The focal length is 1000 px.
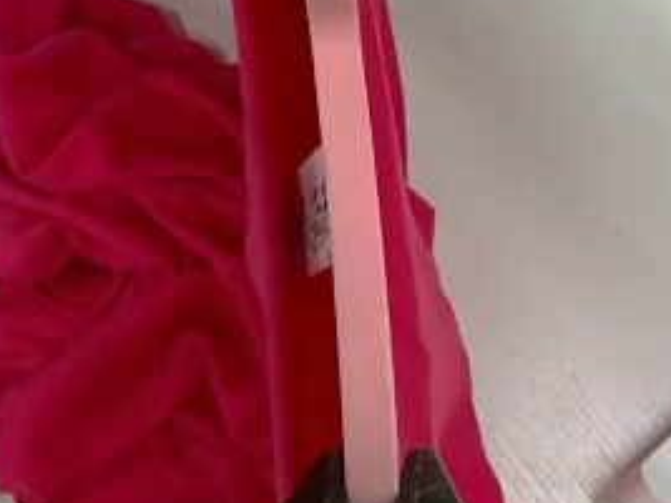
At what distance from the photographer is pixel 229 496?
0.382 meters

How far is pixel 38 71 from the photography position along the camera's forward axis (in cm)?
37.7

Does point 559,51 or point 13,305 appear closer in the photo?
point 13,305

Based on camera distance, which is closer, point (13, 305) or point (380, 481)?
point (380, 481)

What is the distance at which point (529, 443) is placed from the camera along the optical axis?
39.9 centimetres

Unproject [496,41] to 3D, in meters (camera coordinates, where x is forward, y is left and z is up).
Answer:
(0.453, -0.073, 0.094)

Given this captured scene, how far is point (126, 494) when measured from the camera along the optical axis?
1.254ft

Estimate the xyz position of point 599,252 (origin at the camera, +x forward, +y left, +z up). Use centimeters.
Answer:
(42.3, -11.4, -0.1)

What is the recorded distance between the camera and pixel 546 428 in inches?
15.76

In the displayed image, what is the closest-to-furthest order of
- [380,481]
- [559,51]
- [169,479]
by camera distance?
1. [380,481]
2. [169,479]
3. [559,51]

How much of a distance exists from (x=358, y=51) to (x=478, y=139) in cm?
30.5

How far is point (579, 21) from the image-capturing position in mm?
455

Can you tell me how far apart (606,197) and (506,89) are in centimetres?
6.6

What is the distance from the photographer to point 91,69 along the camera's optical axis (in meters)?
0.388

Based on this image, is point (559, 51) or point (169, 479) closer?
point (169, 479)

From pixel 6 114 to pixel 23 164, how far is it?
0.019 metres

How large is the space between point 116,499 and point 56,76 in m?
0.159

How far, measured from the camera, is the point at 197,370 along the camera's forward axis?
0.383 metres

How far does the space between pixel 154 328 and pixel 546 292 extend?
0.532 feet

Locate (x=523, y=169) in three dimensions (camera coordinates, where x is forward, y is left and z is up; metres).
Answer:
(0.434, -0.083, 0.035)

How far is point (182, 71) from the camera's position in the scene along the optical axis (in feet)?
1.337

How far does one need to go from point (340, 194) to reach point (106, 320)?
0.270m

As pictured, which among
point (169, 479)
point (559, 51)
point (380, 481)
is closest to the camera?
point (380, 481)
